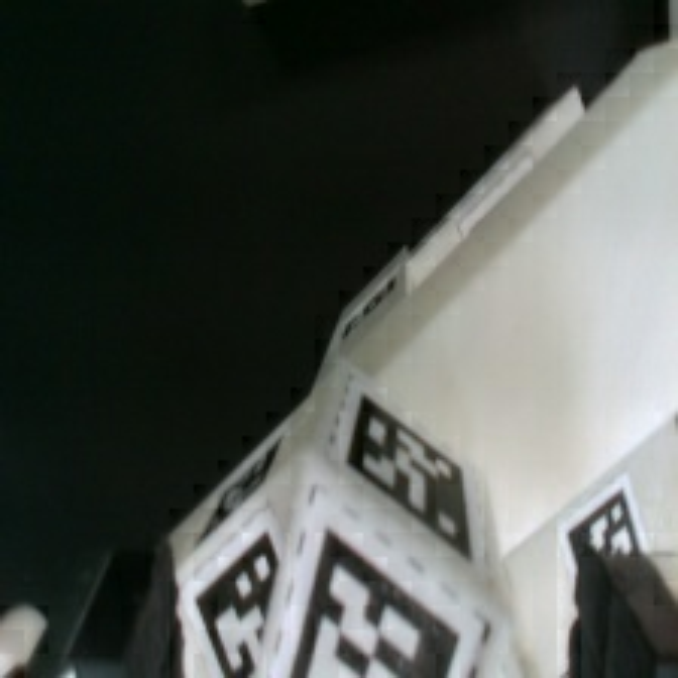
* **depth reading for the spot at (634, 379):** 8.7 centimeters.
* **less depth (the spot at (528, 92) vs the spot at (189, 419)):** The spot at (528, 92).
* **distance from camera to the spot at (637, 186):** 8.3 centimeters.
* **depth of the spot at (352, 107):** 18.6 centimeters.
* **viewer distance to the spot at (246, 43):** 18.7 centimeters.
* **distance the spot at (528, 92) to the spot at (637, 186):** 10.3 centimeters.
